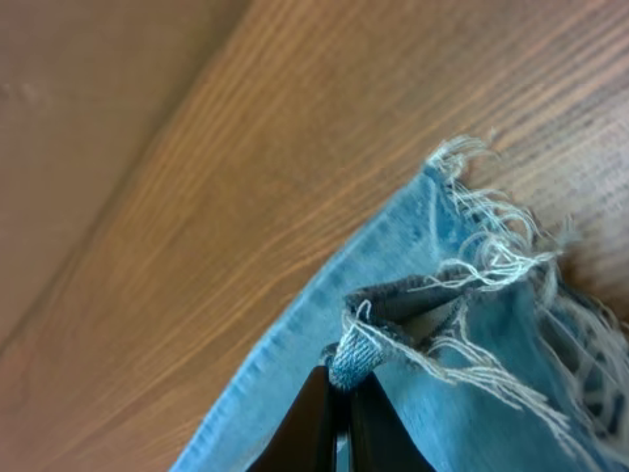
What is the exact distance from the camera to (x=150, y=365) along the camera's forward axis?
35.1 centimetres

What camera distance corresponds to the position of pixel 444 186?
7.10 inches

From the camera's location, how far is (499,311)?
0.521ft

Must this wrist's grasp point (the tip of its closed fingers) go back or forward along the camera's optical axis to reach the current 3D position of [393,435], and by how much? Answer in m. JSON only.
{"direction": "back", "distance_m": 0.033}

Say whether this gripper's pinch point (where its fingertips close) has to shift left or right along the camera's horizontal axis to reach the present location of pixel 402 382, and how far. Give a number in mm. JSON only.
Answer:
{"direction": "right", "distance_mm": 35}

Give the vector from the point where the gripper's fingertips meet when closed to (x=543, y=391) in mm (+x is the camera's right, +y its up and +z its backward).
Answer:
(78, -23, -56)

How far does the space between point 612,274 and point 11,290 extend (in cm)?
50.9

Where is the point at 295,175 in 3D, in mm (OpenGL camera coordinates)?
(-10, 34, -240)

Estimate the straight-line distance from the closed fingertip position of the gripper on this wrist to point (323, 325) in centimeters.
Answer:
13.7

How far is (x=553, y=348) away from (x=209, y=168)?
227 millimetres

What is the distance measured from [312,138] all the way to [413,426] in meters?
0.152

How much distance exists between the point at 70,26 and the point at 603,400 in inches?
11.46

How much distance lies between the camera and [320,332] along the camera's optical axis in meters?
0.233

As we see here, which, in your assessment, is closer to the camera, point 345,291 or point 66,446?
point 345,291

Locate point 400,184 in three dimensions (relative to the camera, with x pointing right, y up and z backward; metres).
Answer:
(0.041, 0.024, -0.198)

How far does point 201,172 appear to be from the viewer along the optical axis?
294mm

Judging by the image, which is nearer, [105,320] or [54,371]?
[105,320]

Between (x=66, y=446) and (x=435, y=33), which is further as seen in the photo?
(x=66, y=446)

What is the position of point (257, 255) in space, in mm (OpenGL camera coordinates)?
(-34, -12, -263)

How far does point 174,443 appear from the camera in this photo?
1.090 ft

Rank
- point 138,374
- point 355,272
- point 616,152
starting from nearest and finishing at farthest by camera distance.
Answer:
point 616,152 < point 355,272 < point 138,374

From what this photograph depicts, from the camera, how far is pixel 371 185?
208 millimetres

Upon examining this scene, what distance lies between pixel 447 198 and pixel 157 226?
0.769 ft

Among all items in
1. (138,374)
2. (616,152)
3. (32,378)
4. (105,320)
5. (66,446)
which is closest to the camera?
(616,152)

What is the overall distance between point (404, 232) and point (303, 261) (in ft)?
0.224

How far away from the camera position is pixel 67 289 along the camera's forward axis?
44.5cm

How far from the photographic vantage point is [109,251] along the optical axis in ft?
1.257
